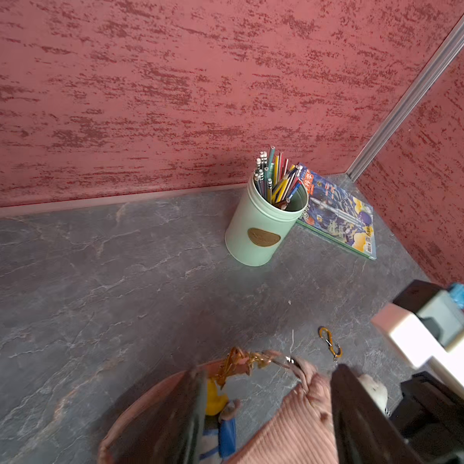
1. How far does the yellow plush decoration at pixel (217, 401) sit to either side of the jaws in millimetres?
62 millimeters left
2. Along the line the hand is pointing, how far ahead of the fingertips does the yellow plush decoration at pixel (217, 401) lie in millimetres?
137 millimeters
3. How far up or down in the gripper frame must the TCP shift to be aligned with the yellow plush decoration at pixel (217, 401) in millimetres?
236 millimeters down
